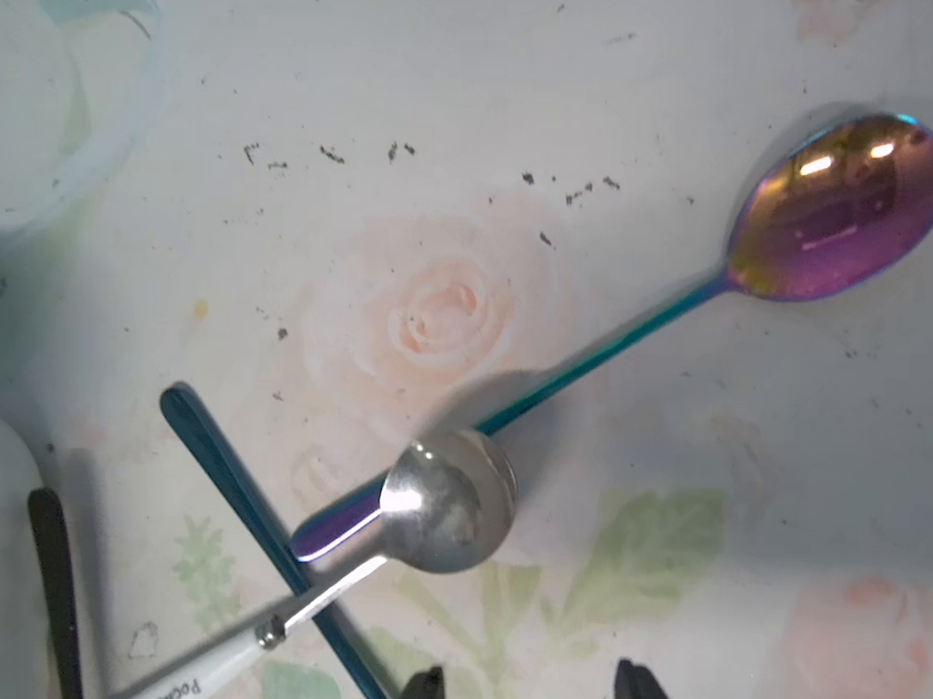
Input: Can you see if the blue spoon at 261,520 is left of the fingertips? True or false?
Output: True.
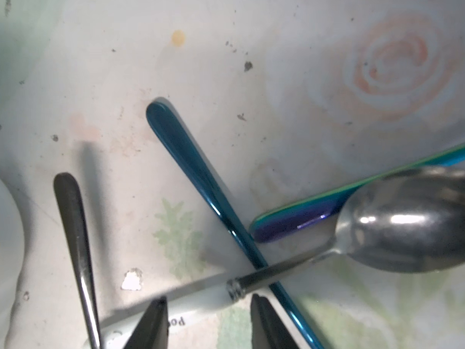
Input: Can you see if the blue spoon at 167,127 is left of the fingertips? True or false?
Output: True.
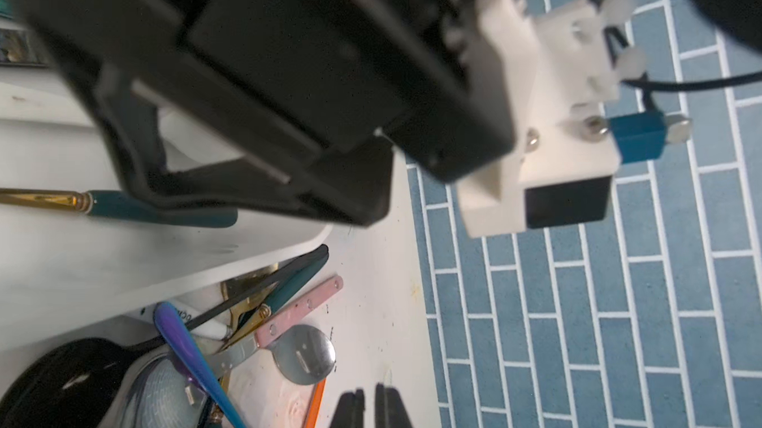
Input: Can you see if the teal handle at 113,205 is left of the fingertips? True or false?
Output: True.
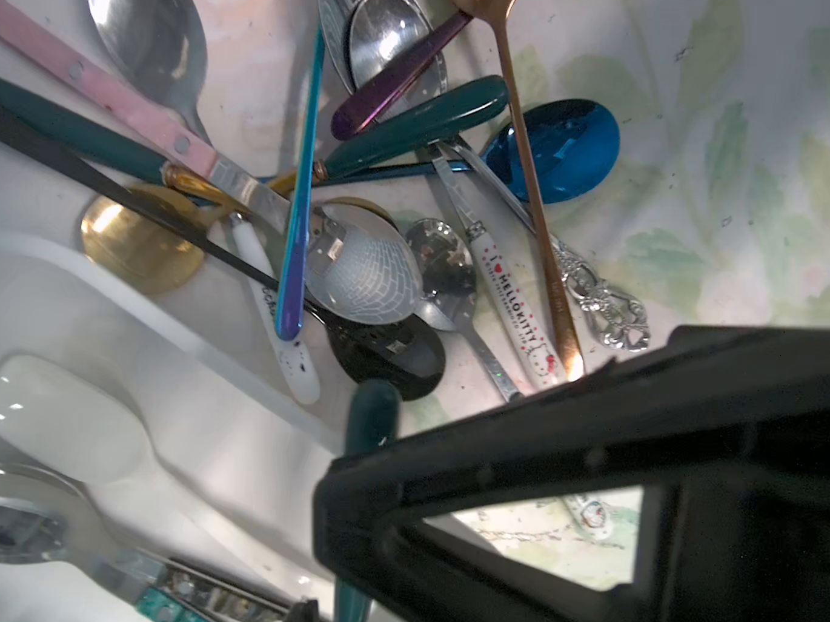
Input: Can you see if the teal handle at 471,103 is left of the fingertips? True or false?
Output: False.
